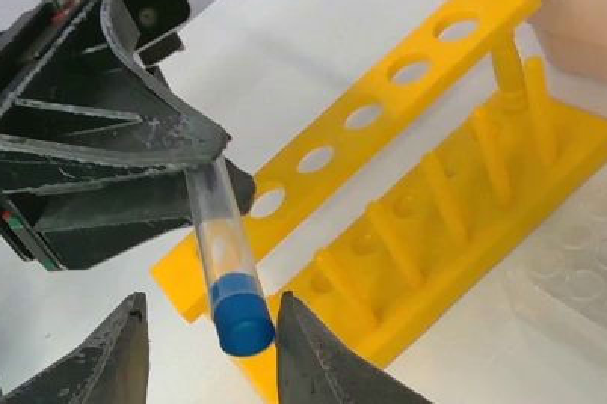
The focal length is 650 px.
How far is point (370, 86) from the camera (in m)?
0.324
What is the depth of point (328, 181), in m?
0.303
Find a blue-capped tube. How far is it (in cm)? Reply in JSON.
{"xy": [239, 306], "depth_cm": 14.1}
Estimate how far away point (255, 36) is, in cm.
57.4
